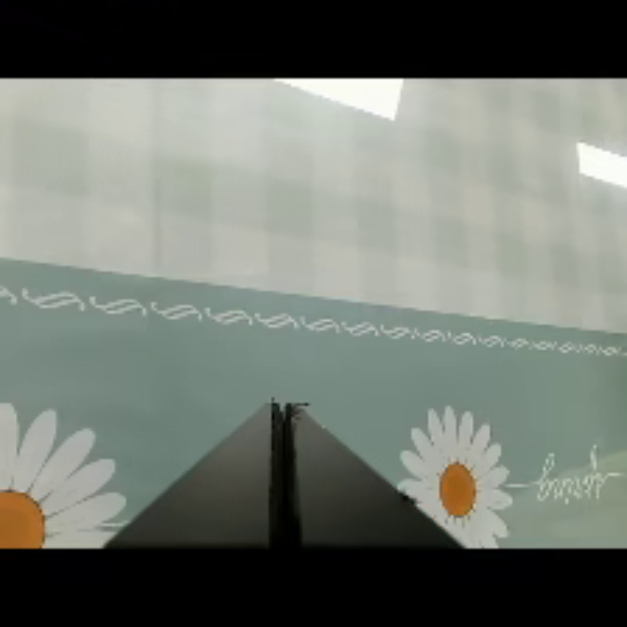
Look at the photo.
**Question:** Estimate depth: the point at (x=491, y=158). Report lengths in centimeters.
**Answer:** It's about 60.4 centimeters away.

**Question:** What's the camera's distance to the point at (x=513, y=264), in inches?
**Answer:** 23.3 inches or so.

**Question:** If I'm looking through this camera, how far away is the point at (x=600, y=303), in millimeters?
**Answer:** 661 millimeters, roughly.

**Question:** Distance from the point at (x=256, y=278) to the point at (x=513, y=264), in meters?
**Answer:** It's about 0.273 meters.

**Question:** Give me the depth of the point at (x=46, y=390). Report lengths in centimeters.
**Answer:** Approximately 33.9 centimeters.

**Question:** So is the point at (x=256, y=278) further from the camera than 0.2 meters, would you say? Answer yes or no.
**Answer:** yes

